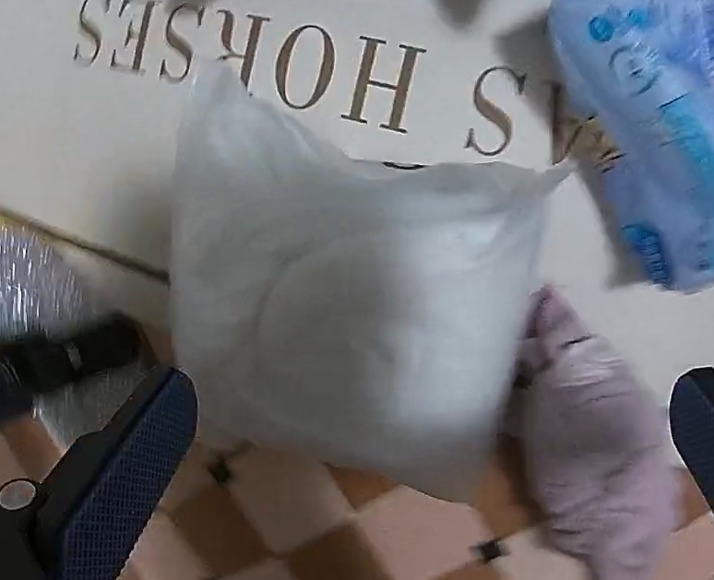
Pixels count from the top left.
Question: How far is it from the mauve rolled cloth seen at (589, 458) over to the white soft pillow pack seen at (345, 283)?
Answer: 9.8 centimeters

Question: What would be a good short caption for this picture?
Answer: White soft pack between gripper jaws

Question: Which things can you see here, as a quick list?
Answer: White soft pack, blue printed pack, mauve cloth, clear crinkly plastic, dark object, lettered pale surface, checked pattern, gripper jaws

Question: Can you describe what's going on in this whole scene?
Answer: A soft, white, pillow-like pack sits in the middle of the view, between the dark blue and black jaws of a gripper. Around it are a blue printed plastic pack, a mauve bundle of cloth and some clear crinkly plastic with a dark object by it. Behind it is a pale surface with large brown letters, including the word HORSES upside down, and a brown and pinkish checked pattern shows below.

